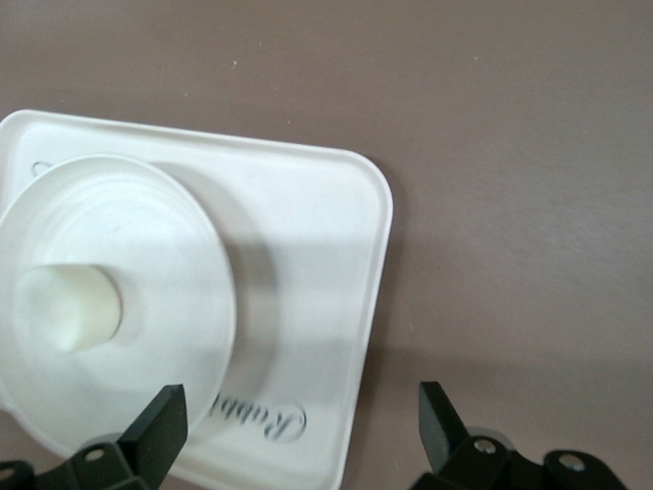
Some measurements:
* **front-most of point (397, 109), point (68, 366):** Point (397, 109).
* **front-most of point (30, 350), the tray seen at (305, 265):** The tray seen at (305, 265).
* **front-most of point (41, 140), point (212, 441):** Point (212, 441).
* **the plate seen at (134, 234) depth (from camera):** 27 centimeters.
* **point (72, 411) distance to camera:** 28 centimeters.
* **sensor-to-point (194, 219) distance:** 26 centimeters.
